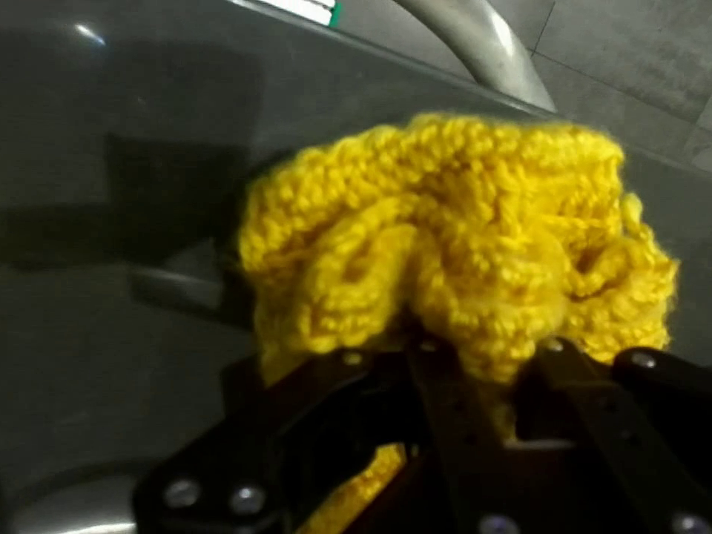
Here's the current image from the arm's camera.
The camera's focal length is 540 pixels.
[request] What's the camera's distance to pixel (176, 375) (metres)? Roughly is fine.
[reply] 0.16m or so.
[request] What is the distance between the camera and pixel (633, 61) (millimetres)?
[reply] It's roughly 1178mm from the lens.
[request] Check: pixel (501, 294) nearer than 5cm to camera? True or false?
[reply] False.
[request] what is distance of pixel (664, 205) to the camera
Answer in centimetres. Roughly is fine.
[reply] 20cm.
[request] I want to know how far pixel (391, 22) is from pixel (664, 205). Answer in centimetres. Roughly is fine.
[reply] Estimated: 13cm.
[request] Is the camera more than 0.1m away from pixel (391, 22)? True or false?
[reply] True.
